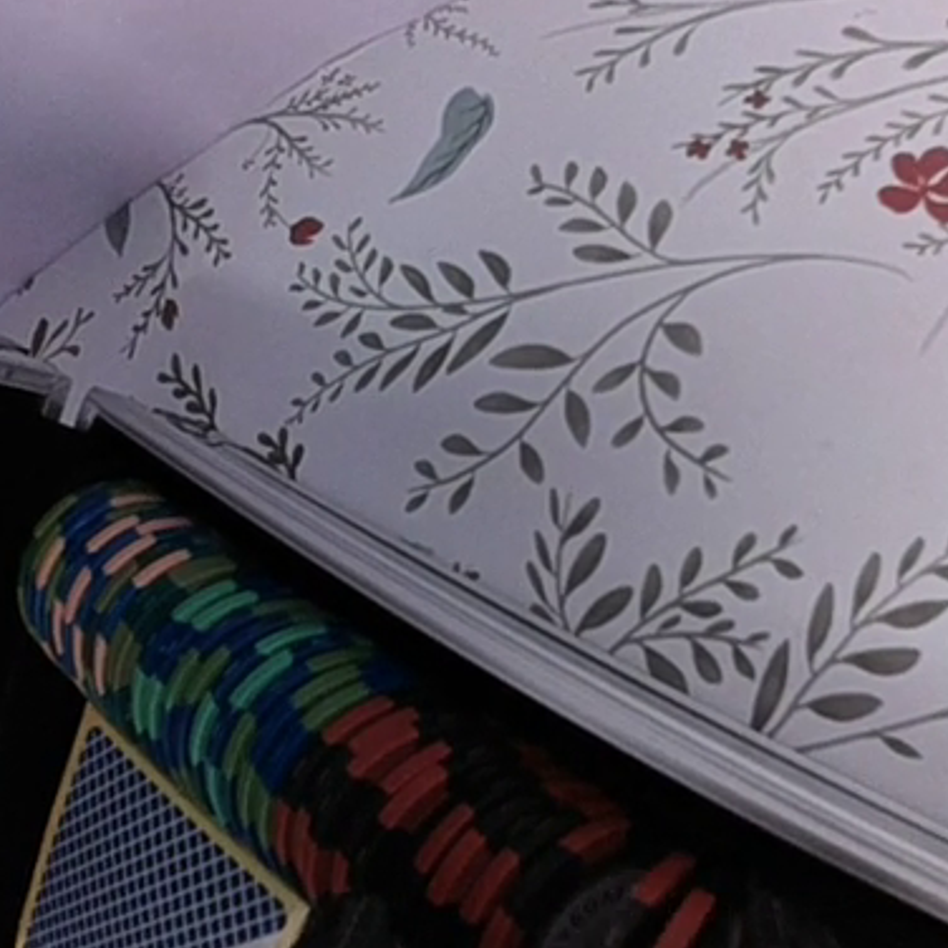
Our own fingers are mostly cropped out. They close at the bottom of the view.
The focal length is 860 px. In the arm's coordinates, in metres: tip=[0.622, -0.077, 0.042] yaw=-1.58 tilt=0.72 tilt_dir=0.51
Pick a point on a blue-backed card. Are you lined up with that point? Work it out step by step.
Blue-backed card: at (144, 873)
Spot straight below the gripper: (565, 933)
Gap right in the image ≈ -0.086 m
Gap up in the image ≈ -0.009 m (measured in the arm's xy plane; from this camera angle, the point appears above the landing spot)
Image right, in the arm's axes = (cos(yaw), sin(yaw)) = (cos(-1.58), sin(-1.58)) = (-0.009, -1.000)
Image up, in the arm's axes = (-sin(yaw), cos(yaw)) = (1.000, -0.009)
Move = gap right * image right + gap up * image up = -0.086 * (-0.009, -1.000) + (-0.009) * (1.000, -0.009) = (-0.008, 0.086) m
Target = tip + move = (0.622, -0.077) + (-0.008, 0.086) = (0.614, 0.009) m
Distance to move = sqrt((-0.008)^2 + 0.086^2) = 0.086 m
Lined up (within 0.02 m)? 0.086 >= 0.02, so no
